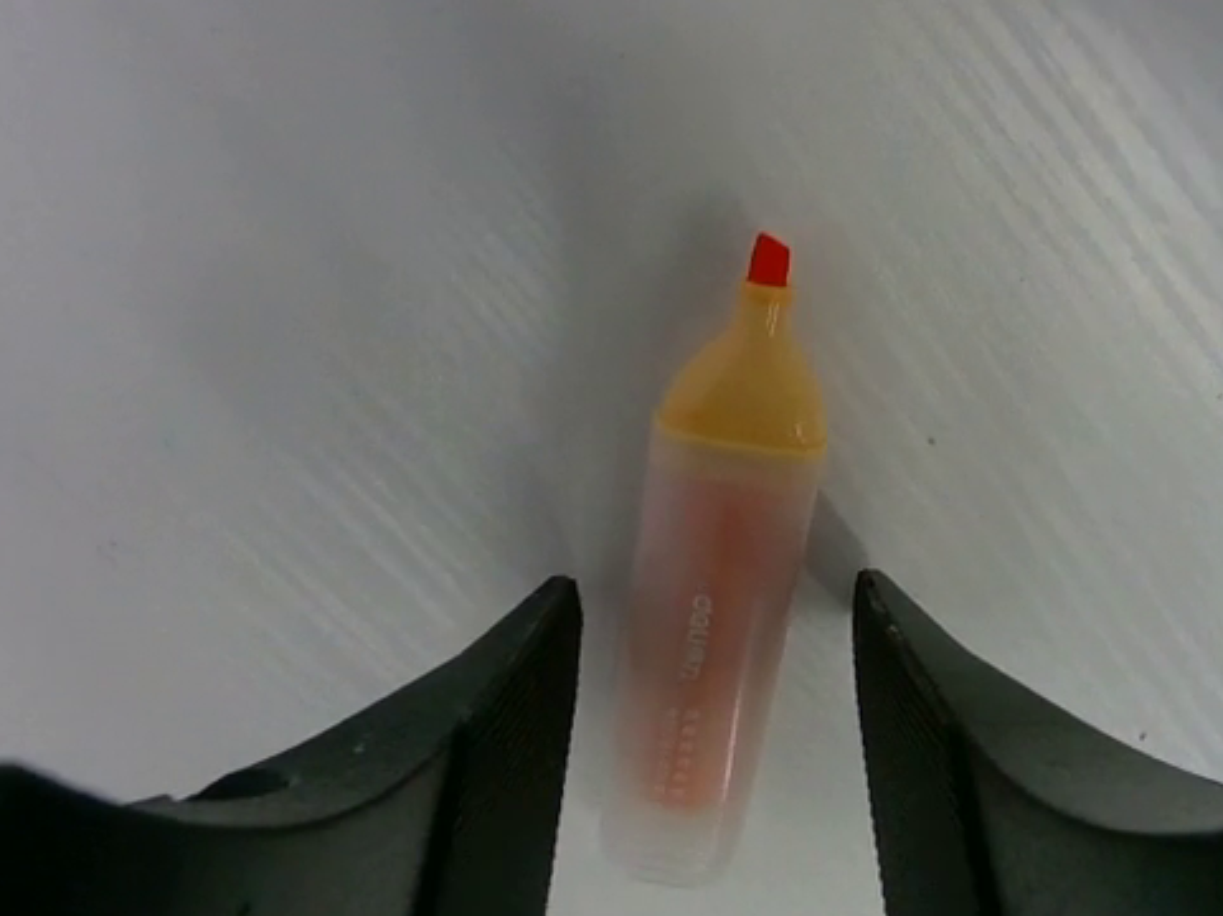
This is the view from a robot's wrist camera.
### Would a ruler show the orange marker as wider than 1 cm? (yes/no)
yes

